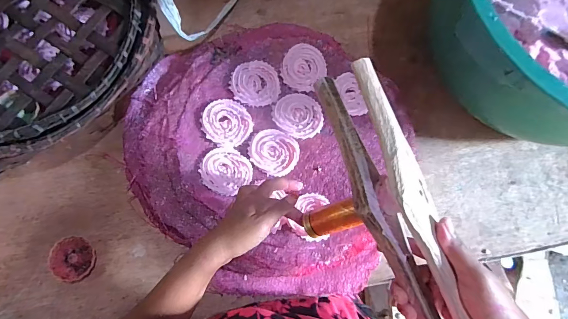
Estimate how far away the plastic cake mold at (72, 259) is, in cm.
48.5
